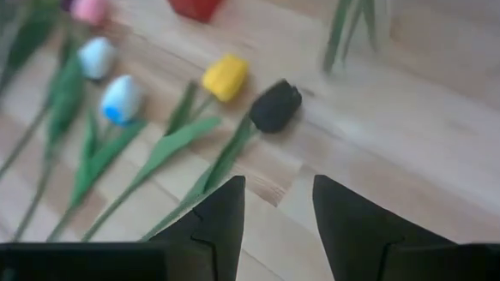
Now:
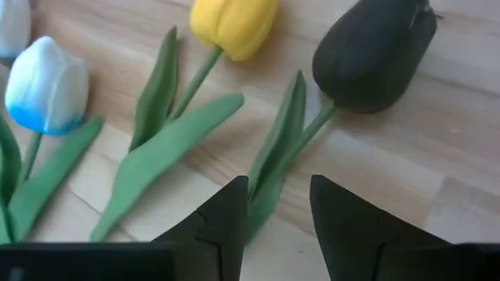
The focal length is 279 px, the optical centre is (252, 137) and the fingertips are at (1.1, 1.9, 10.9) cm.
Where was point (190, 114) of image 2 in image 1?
[195, 123]
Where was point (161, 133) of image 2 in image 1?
[179, 131]
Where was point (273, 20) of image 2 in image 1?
[241, 83]
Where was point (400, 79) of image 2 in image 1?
[283, 120]
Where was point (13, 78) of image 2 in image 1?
[110, 93]
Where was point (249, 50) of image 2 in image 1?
[228, 96]
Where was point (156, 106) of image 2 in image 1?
[179, 117]
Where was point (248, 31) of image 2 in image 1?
[228, 88]
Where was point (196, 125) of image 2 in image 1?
[197, 128]
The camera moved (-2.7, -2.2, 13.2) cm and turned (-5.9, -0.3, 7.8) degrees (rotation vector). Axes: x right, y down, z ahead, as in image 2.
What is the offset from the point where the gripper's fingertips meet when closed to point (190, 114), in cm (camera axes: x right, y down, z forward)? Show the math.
In image 1: (195, 123)
Lens distortion: small
Corrected for the turn = (195, 123) rotated by (5.9, 0.3, -7.8) degrees = (193, 102)
Disparity in y = 102 - 114 = -12 px
Pixels from centre = 102 - 137 = -35 px
Depth = (focal length * move down - pixels from centre * move ahead) / disparity = (279 * (-2.2) - (-35) * 13.2) / (-12) = (-613.8 - (-462)) / (-12) = -151.8 / (-12) = 12.7 cm
Right of the camera = (x - centre x) * depth / focal length = (190 - 252) * 12.7 / 279 = -2.8 cm
Down from the camera = (y - centre y) * depth / focal length = (114 - 137) * 12.7 / 279 = -1.0 cm
Offset = (right, down, depth) - fingertips = (-2.8, -1.0, 12.7) - (1.1, 1.9, 10.9) = (-3.9, -2.9, 1.8) cm
Between the fingers? no
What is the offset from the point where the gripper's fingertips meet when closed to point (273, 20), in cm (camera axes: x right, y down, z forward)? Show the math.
In image 1: (241, 83)
Lens distortion: small
Corrected for the turn = (241, 83) rotated by (5.9, 0.3, -7.8) degrees = (233, 55)
Disparity in x = 233 - 273 = -40 px
Pixels from centre = 233 - 252 = -19 px
Depth = (focal length * move right - pixels from centre * move ahead) / disparity = (279 * (-2.7) - (-19) * 13.2) / (-40) = (-753.3 - (-250.8)) / (-40) = -502.5 / (-40) = 12.6 cm
Right of the camera = (x - centre x) * depth / focal length = (273 - 252) * 12.6 / 279 = 0.9 cm
Down from the camera = (y - centre y) * depth / focal length = (20 - 137) * 12.6 / 279 = -5.3 cm
Offset = (right, down, depth) - fingertips = (0.9, -5.3, 12.6) - (1.1, 1.9, 10.9) = (-0.2, -7.2, 1.7) cm
Between the fingers? no
